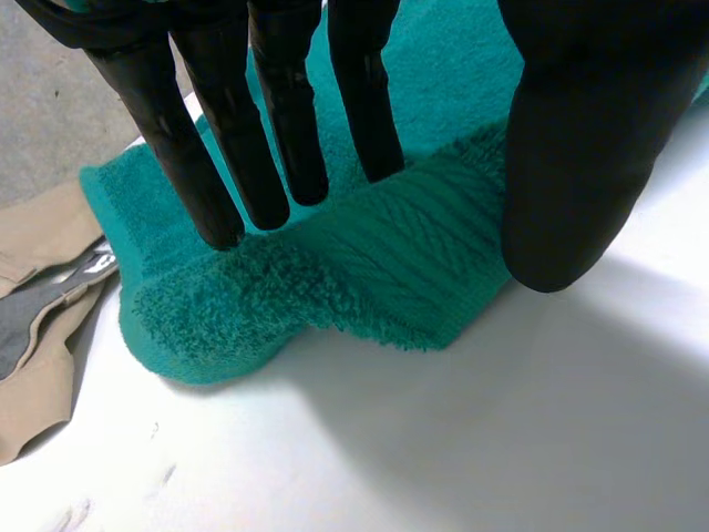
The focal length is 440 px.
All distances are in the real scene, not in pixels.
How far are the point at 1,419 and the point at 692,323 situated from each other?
26.8 centimetres

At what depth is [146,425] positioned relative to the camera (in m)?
0.170

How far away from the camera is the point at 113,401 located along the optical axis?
0.189 meters

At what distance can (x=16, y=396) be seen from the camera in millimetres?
200

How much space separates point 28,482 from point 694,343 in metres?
0.244

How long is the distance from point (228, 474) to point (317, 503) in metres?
0.035

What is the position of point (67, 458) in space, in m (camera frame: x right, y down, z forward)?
(-0.120, 0.078, 0.179)

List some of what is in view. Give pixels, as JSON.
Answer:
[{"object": "towel", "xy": [334, 267]}]

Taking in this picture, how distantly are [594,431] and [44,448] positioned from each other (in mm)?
217

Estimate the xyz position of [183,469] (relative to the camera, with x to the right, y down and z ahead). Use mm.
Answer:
(-59, 68, 147)

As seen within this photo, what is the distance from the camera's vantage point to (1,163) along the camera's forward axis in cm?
55.5

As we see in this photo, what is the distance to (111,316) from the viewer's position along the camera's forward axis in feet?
0.791

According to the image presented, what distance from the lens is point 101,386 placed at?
20.1 centimetres

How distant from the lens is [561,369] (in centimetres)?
11.6

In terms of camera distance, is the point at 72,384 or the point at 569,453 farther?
the point at 72,384

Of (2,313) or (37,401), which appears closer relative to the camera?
(37,401)

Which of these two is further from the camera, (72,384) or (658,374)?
(72,384)

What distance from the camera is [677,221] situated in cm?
13.2
